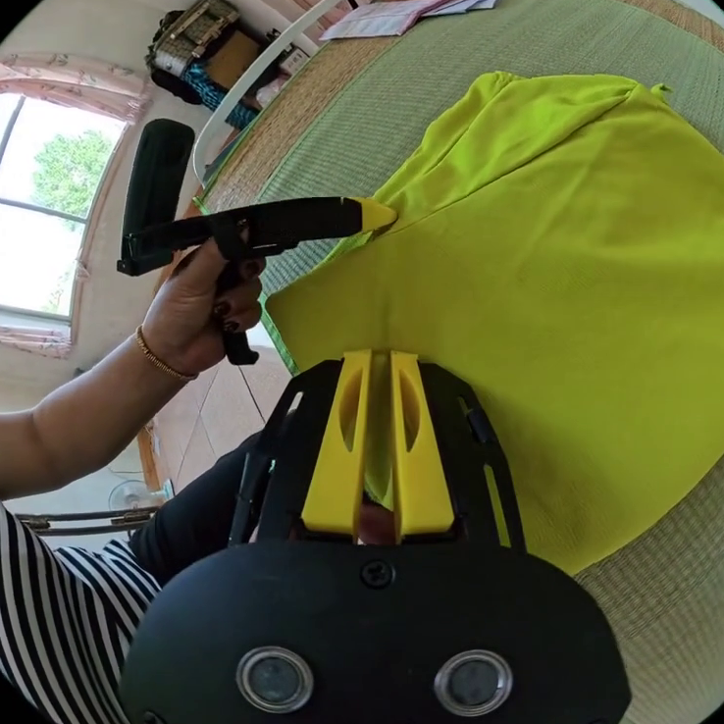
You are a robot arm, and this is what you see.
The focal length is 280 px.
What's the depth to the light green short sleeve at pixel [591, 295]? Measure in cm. 12.3 cm.
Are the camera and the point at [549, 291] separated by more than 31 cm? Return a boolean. False
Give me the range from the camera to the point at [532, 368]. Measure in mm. 142 mm.
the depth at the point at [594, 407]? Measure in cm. 11.6 cm.
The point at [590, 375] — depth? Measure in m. 0.121 m.
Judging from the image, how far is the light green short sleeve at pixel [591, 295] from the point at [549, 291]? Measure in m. 0.026 m.
